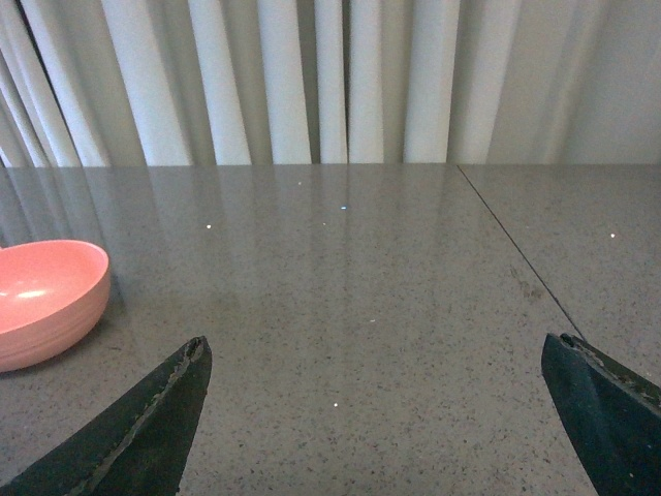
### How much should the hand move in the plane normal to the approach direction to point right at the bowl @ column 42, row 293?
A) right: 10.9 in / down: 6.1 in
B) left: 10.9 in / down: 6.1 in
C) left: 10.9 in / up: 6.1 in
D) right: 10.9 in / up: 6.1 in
B

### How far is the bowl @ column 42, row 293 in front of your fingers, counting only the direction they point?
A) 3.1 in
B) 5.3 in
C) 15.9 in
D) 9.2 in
D

